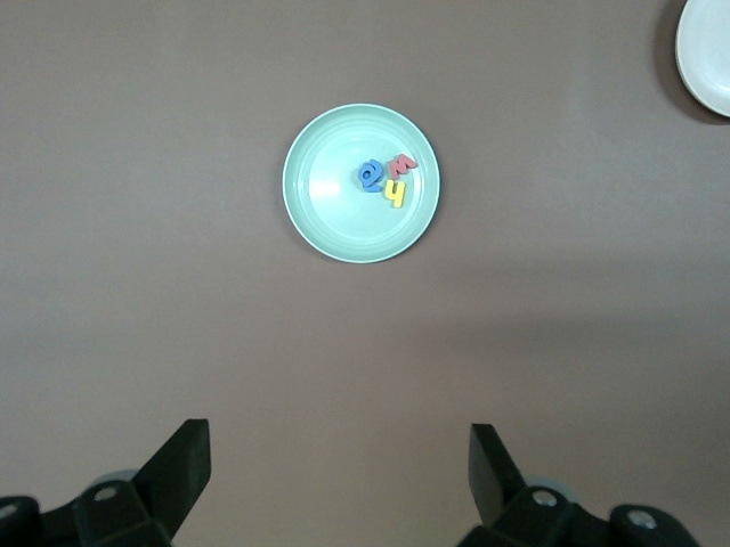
Where along the depth axis is the green plate located at column 354, row 225, counting from the camera? -> Around 584 millimetres.
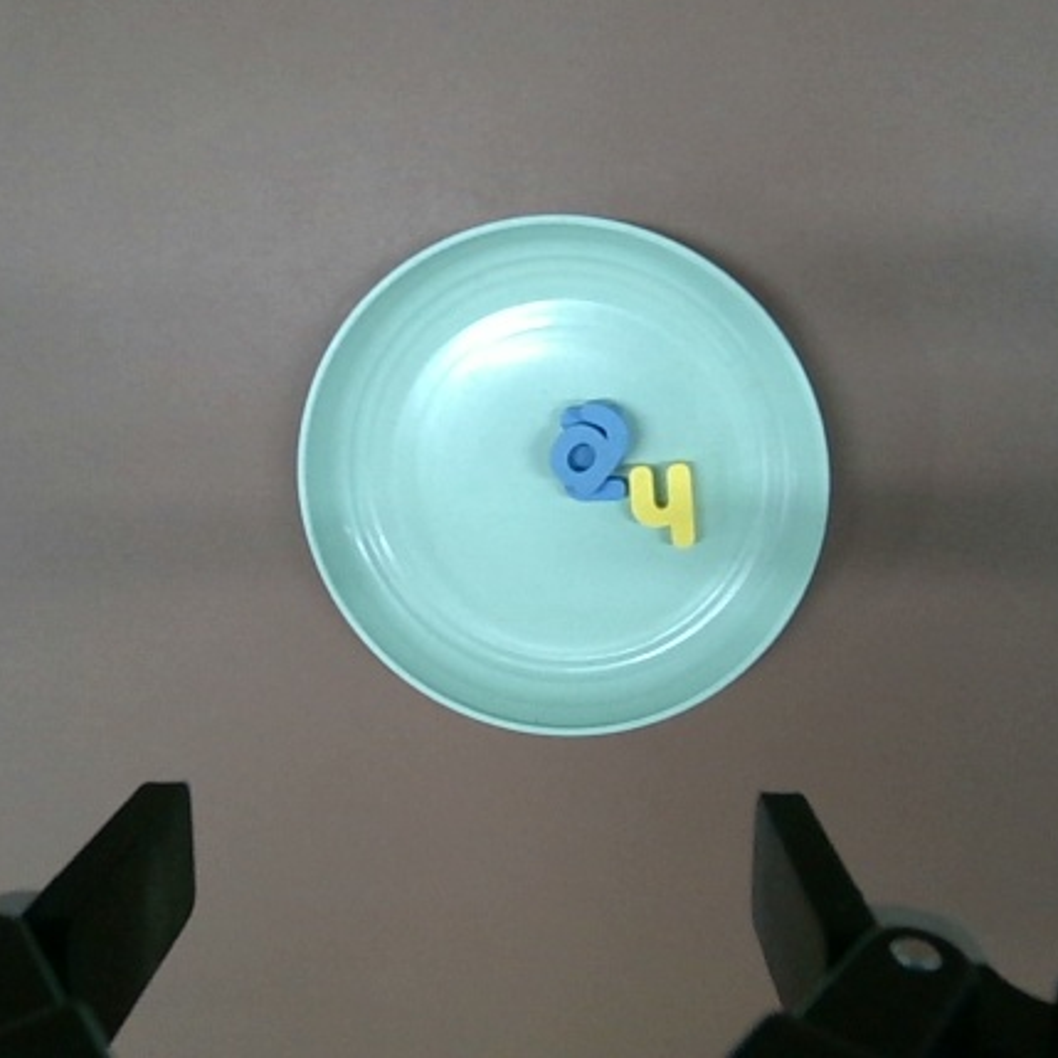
Where along the depth axis is the green plate located at column 524, row 602, counting from the camera? -> Around 388 millimetres.
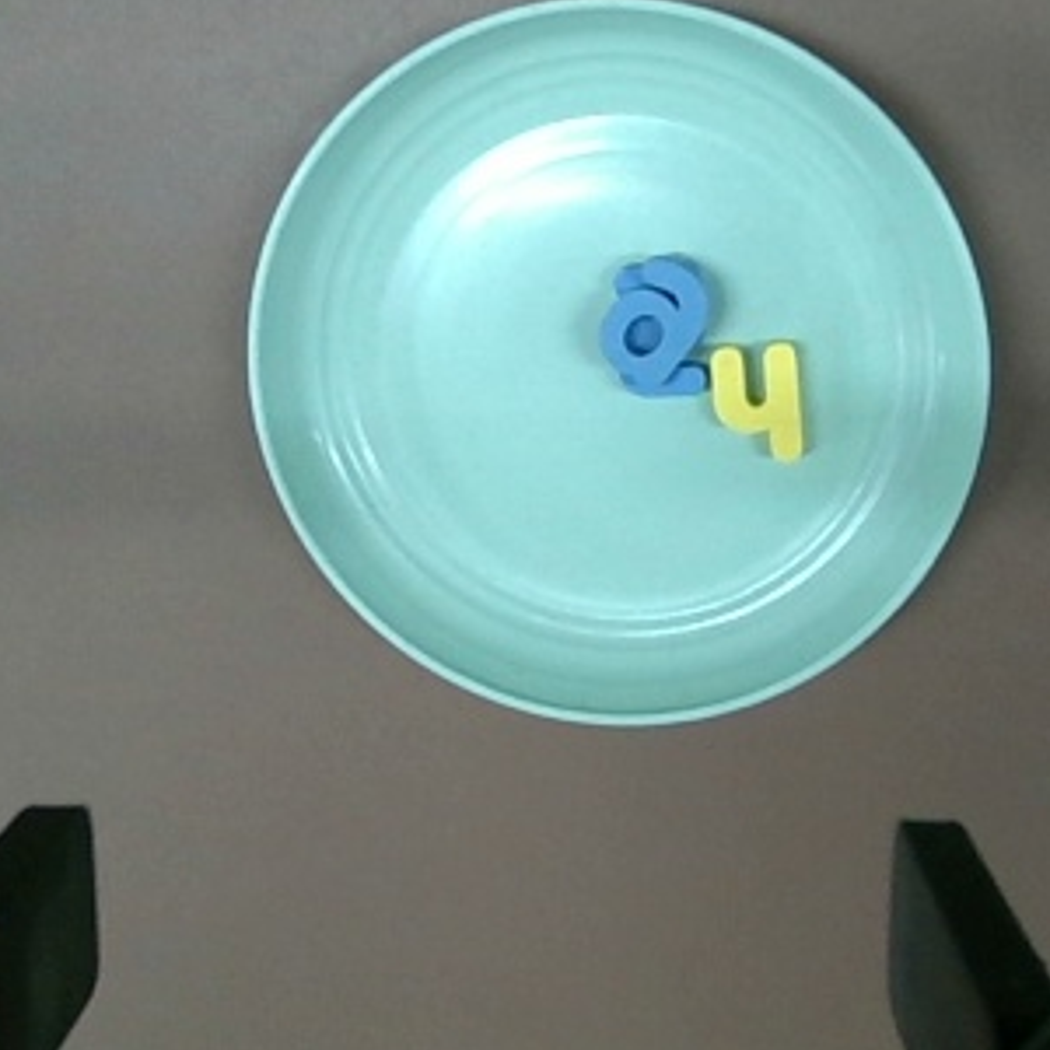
Where along the depth axis is the green plate located at column 607, row 558, counting from the camera? -> Around 392 millimetres.
